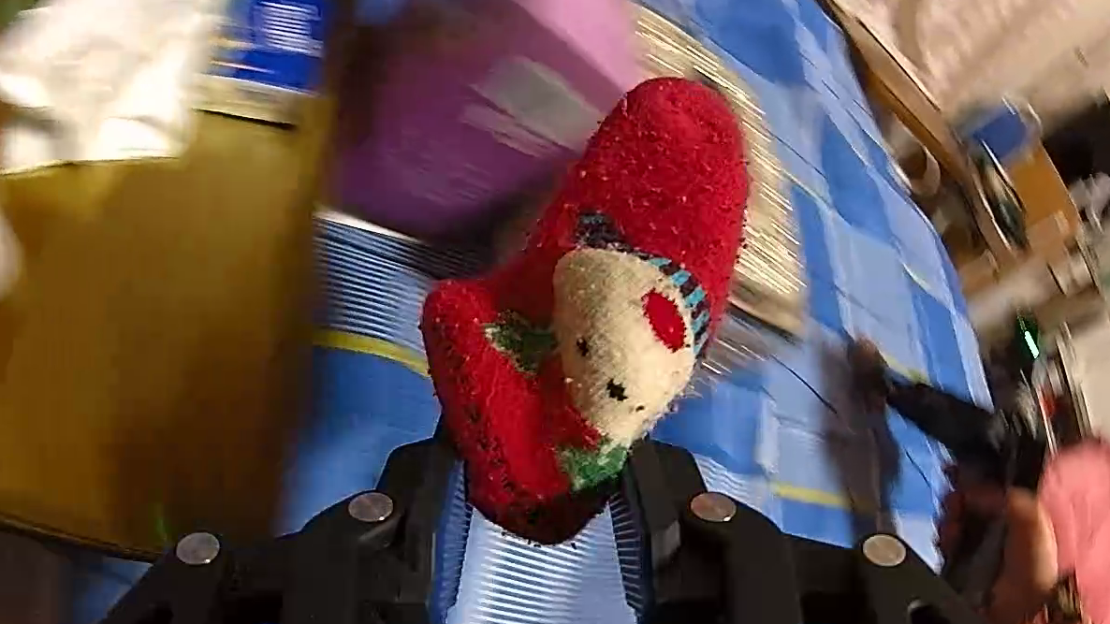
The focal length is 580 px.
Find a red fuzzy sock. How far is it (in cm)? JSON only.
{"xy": [600, 283], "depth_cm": 8.7}
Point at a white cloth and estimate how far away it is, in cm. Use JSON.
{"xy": [94, 68], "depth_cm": 16.9}
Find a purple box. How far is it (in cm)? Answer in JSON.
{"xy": [478, 87], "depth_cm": 18.0}
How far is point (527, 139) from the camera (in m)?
0.199
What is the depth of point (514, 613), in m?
0.182
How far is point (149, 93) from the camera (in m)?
0.193
